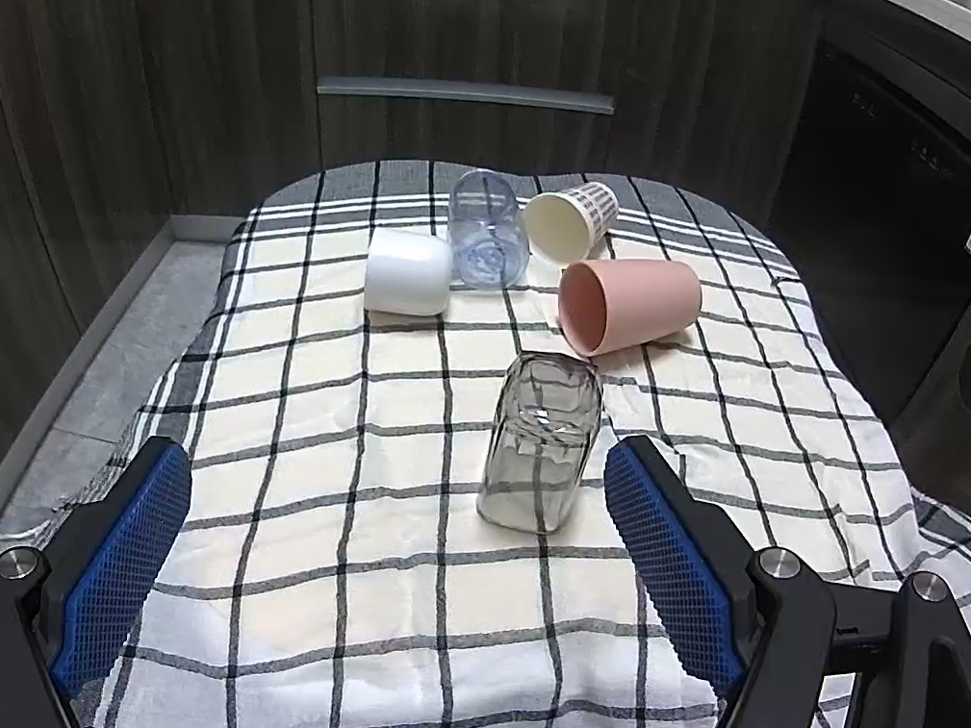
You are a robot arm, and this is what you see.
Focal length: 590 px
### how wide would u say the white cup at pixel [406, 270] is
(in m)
My estimate is 0.066 metres.

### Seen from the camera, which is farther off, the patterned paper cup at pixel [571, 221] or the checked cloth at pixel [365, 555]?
The patterned paper cup is more distant.

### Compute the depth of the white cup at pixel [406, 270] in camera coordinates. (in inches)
17.5 inches from the camera.

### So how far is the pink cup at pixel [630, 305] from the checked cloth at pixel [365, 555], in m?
It comes to 0.254 metres.

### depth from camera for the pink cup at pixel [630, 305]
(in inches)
It's about 16.1 inches away.

